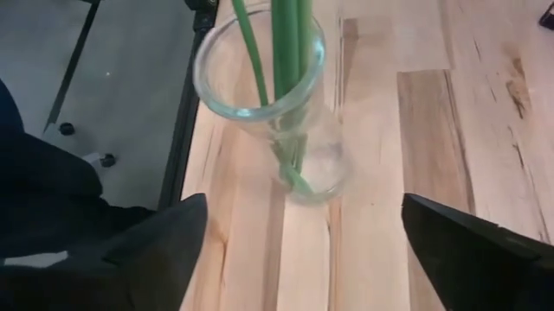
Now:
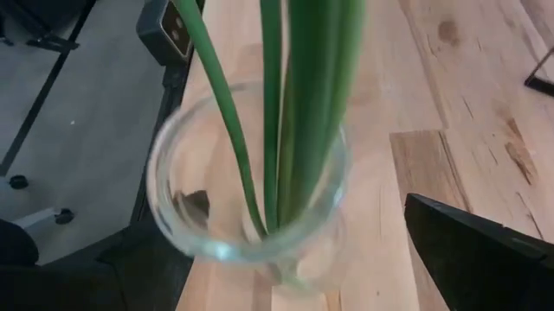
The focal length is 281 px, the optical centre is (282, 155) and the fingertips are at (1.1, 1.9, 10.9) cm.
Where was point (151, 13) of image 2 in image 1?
out of view
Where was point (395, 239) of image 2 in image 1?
[392, 166]
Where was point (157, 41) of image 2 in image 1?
out of view
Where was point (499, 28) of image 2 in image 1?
out of view
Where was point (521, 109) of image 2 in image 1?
[530, 48]
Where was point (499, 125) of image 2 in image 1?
[504, 64]
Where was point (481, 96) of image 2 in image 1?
[492, 36]
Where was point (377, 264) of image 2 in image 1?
[374, 183]
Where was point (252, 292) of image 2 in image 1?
[269, 204]
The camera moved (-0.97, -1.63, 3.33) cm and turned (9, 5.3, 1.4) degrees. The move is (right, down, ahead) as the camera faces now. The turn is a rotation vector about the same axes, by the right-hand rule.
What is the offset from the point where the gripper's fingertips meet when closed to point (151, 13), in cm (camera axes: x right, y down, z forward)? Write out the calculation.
Match in image 1: out of view, so can't triangulate
Depth by eye ≈ 25.3 cm
Right of the camera ≈ -12.0 cm
Down from the camera ≈ -13.0 cm
Offset = (right, down, depth) - fingertips = (-12.0, -13.0, 25.3) - (1.1, 1.9, 10.9) = (-13.1, -14.9, 14.4) cm
Would closing now pinch that exact spot? no
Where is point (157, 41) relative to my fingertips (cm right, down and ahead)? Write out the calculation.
Match in image 1: out of view, so can't triangulate
Depth by eye ≈ 25.4 cm
Right of the camera ≈ -11.4 cm
Down from the camera ≈ -10.5 cm
Offset = (right, down, depth) - fingertips = (-11.4, -10.5, 25.4) - (1.1, 1.9, 10.9) = (-12.5, -12.4, 14.5) cm
Would closing now pinch that exact spot? no
